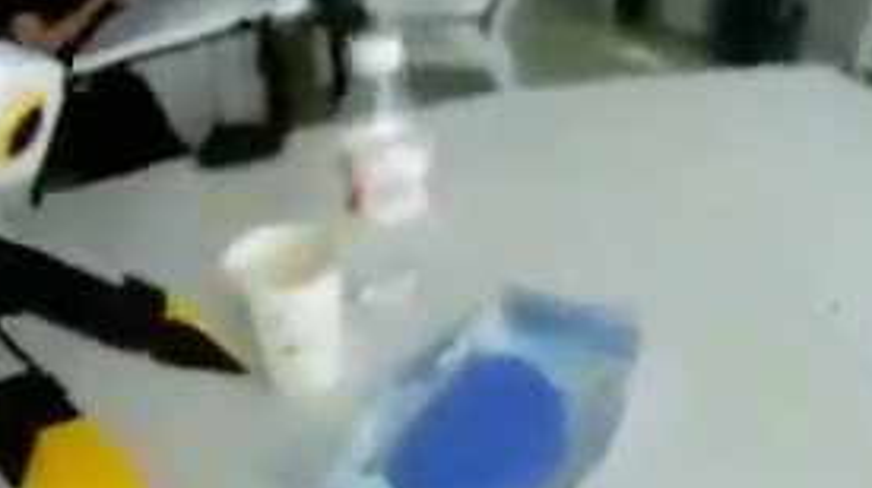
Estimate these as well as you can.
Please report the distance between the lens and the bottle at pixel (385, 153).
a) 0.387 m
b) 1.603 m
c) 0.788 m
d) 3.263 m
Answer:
a) 0.387 m
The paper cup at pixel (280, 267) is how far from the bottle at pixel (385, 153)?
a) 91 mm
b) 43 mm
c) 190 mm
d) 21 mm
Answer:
a) 91 mm
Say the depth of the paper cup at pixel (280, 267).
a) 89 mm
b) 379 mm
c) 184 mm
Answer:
b) 379 mm
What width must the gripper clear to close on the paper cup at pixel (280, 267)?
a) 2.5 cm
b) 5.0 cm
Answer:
b) 5.0 cm
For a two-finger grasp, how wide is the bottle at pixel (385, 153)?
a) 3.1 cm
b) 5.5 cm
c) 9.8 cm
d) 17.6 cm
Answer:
b) 5.5 cm
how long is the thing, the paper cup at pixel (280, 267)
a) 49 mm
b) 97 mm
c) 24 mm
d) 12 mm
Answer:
b) 97 mm
